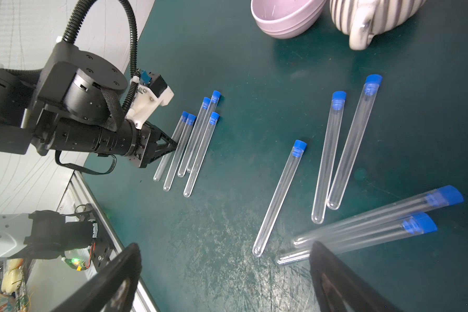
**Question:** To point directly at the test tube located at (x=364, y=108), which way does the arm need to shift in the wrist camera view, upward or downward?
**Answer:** Up

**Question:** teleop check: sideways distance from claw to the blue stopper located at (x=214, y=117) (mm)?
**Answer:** Left by 19 mm

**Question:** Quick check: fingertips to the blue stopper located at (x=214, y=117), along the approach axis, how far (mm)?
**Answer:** 282 mm

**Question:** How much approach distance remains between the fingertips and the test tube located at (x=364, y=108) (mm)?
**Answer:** 166 mm

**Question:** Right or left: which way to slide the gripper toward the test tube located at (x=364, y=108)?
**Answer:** Right

